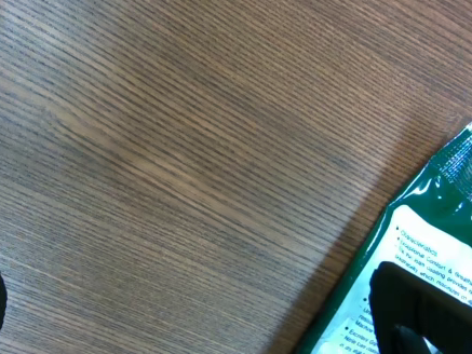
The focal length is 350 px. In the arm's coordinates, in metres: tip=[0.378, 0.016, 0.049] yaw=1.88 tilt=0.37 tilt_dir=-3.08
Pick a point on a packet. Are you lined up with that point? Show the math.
Packet: pixel (452, 231)
Spot straight below the gripper: (173, 223)
Error right in the picture ≈ 0.135 m
Error up in the picture ≈ -0.007 m
Picture right, in the arm's axes = (cos(yaw), sin(yaw)) = (cos(1.88), sin(1.88)) = (-0.304, 0.953)
Picture up, in the arm's axes = (-sin(yaw), cos(yaw)) = (-0.953, -0.304)
Move = error right · picture right + error up · picture up = 0.135 · (-0.304, 0.953) + (-0.007) · (-0.953, -0.304) = (-0.034, 0.131) m
Goal = tip + move = (0.378, 0.016) + (-0.034, 0.131) = (0.344, 0.147) m
Distance to move = √((-0.034)² + 0.131²) = 0.135 m
Lined up (within 0.02 m)? 0.135 ≥ 0.02, so no
